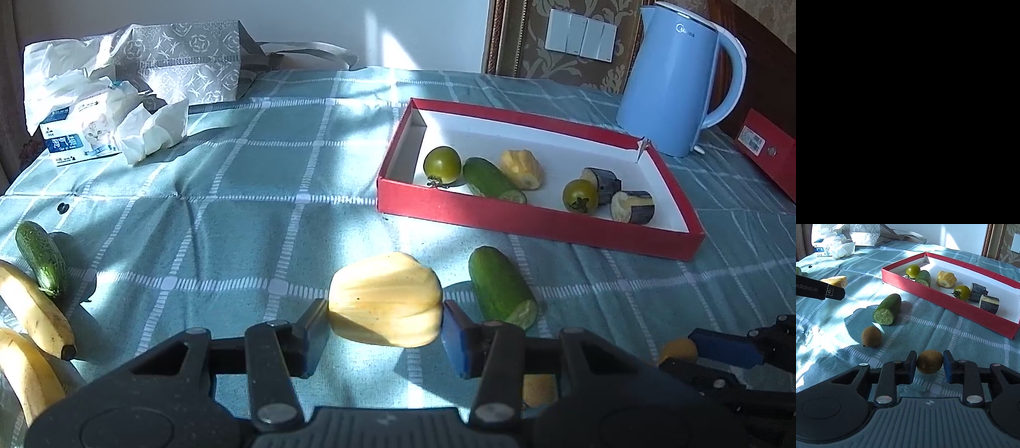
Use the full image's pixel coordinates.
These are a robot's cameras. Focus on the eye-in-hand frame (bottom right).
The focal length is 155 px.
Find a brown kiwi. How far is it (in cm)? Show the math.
Pixel: (929, 361)
Endpoints: (930, 349), (930, 374)
Apparent size = 374 − 349 = 25 px
Real size ≈ 2.3 cm
Distance from the camera = focal length × real size ÷ apparent size = 155 × 2.3 ÷ 25 = 14.3 cm
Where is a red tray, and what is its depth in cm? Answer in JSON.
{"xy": [951, 305], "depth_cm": 27.8}
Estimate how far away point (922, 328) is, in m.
0.252
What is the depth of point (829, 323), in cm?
23.5
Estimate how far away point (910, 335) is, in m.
0.238
